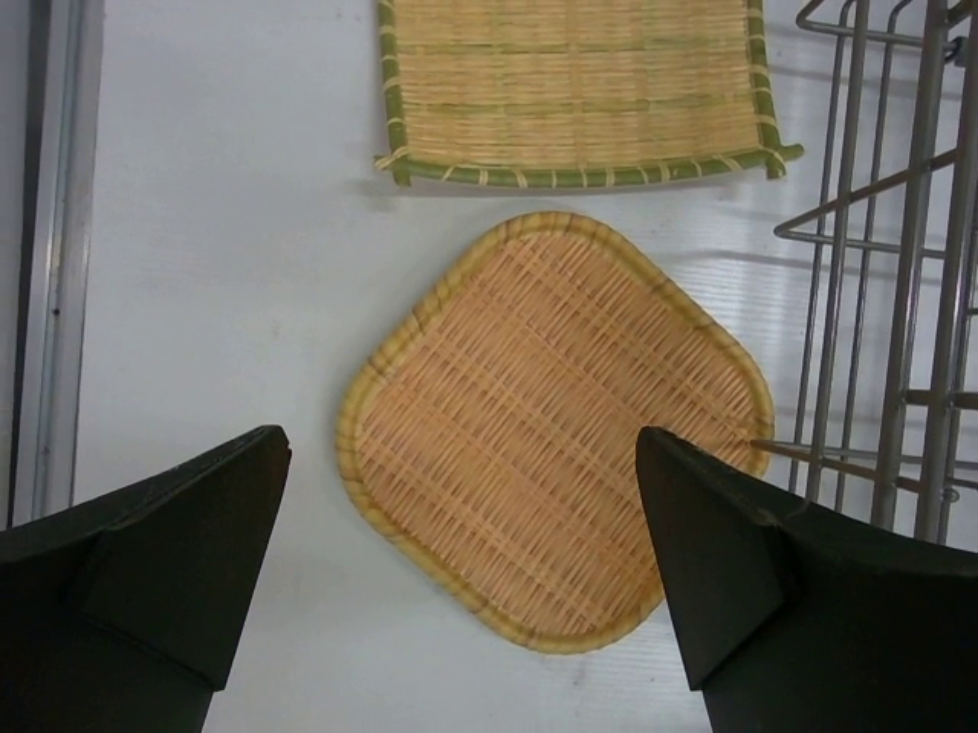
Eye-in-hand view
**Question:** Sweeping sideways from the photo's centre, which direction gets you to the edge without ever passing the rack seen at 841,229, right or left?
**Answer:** left

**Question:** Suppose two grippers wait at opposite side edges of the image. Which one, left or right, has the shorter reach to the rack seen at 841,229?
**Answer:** right

